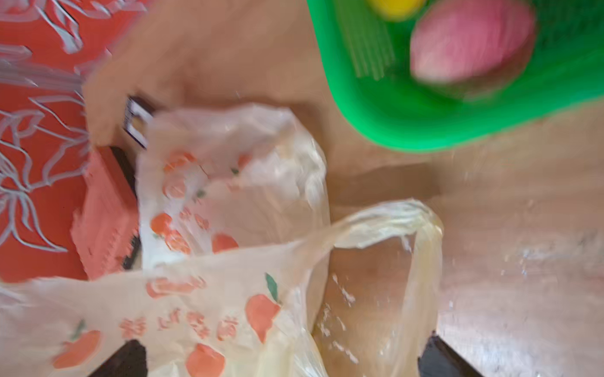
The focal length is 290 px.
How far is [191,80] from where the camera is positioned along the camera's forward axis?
1.499 ft

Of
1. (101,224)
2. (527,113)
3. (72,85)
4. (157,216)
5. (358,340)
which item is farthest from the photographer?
(72,85)

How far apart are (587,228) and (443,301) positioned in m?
0.114

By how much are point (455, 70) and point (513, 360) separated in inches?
8.61

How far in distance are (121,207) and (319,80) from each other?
42.3 cm

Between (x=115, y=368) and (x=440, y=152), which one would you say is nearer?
(x=115, y=368)

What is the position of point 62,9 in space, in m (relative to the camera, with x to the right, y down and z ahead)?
(-0.446, -0.310, 0.510)

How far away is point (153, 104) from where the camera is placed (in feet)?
1.722

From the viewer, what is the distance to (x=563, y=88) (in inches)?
5.74

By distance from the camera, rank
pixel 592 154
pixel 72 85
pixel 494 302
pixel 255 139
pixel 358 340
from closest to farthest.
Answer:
1. pixel 592 154
2. pixel 494 302
3. pixel 358 340
4. pixel 255 139
5. pixel 72 85

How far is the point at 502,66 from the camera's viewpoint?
0.189 meters

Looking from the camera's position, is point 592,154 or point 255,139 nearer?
point 592,154

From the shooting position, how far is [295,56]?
1.120 ft

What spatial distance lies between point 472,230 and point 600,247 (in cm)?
7.4

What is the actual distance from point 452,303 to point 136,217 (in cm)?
50.7

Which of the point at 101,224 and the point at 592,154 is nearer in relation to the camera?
the point at 592,154

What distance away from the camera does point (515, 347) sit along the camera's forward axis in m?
0.242

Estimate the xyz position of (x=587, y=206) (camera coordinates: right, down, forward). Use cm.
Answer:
(19.7, 1.2, 21.4)

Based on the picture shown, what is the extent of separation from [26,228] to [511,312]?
0.887 meters

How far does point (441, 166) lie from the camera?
263mm

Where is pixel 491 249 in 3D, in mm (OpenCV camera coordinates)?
(154, 47, 247)

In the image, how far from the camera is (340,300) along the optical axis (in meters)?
0.329

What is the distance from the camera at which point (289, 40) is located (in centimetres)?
34.5
